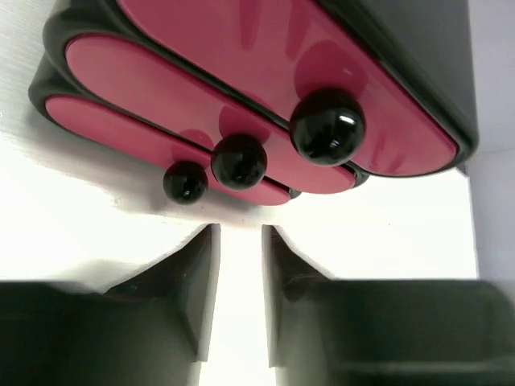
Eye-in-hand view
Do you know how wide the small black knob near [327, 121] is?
It's about 29 mm across.
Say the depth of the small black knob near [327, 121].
Depth: 118 mm.
